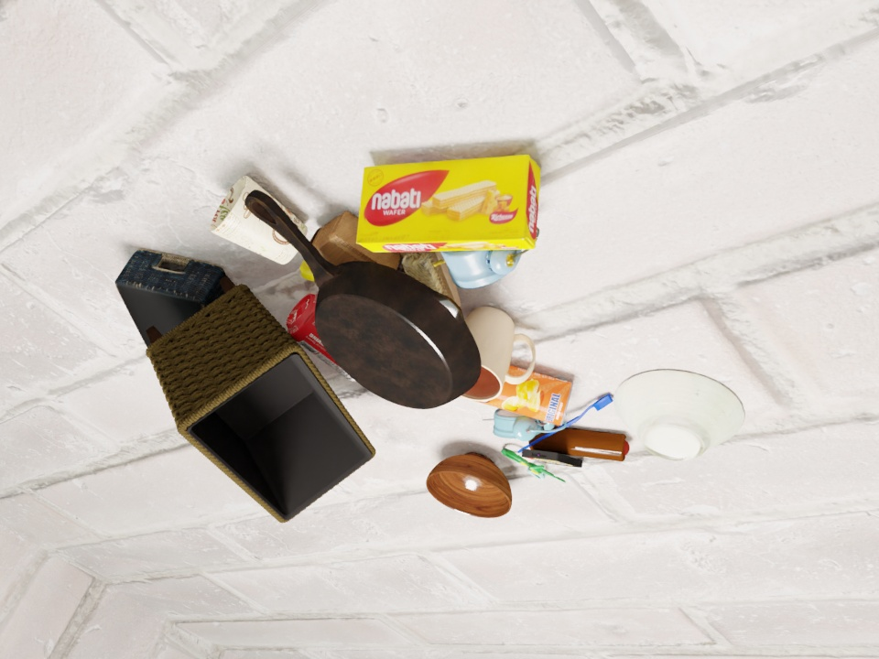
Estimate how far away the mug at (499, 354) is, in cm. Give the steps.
Edges: (488, 306), (488, 401)
True size parallel to the image plane ≈ 12.4 cm
Size in the image = 401 − 306 = 95 px
Focal length ≈ 840 px
Depth = focal length × true size ÷ size in the image = 840 × 12.4 ÷ 95 = 109.6 cm
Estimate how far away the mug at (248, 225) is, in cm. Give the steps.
Edges: (215, 212), (298, 253)
True size parallel to the image plane ≈ 11.8 cm
Size in the image = √((298 − 215)² + (253 − 212)²) = 93 px
Depth = focal length × true size ÷ size in the image = 840 × 11.8 ÷ 93 = 106.6 cm
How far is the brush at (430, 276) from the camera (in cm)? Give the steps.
Edges: (401, 261), (460, 299)
True size parallel to the image plane ≈ 9.0 cm
Size in the image = √((460 − 401)² + (299 − 261)²) = 70 px
Depth = focal length × true size ÷ size in the image = 840 × 9.0 ÷ 70 = 108.0 cm
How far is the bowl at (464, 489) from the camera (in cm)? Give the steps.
Edges: (426, 484), (510, 485)
True size parallel to the image plane ≈ 14.0 cm
Size in the image = √((510 − 426)² + (485 − 484)²) = 84 px
Depth = focal length × true size ÷ size in the image = 840 × 14.0 ÷ 84 = 140.0 cm
